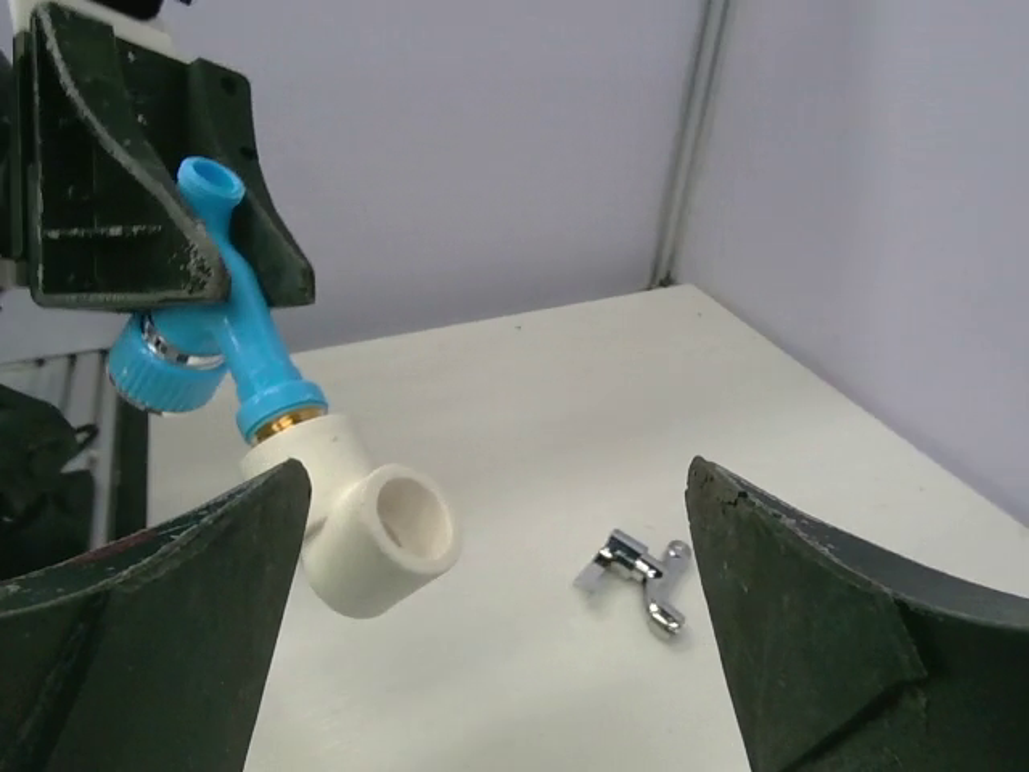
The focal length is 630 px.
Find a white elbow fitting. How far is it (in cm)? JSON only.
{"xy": [380, 537], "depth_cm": 15.9}
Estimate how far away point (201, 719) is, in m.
0.098
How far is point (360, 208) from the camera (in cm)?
72.9
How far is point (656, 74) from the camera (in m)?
0.789
